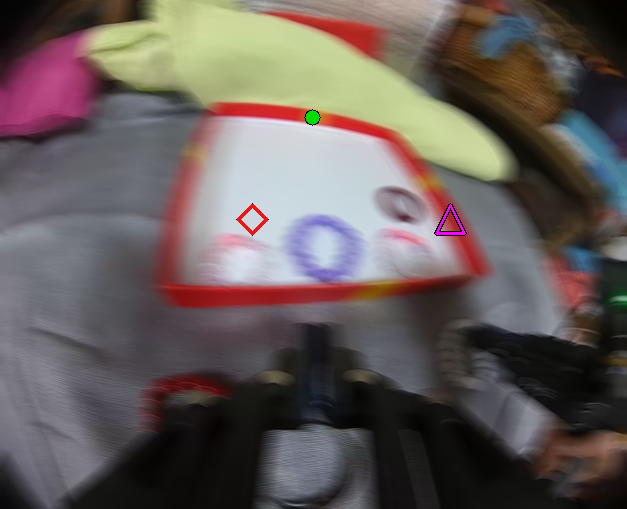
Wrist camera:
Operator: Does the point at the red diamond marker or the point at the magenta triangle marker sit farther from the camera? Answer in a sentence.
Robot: It would be the point at the magenta triangle marker.
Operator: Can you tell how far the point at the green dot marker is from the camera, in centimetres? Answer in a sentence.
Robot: Its depth is about 28.8 centimetres.
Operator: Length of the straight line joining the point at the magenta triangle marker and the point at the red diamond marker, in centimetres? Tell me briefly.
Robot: Just about 20.8 centimetres.
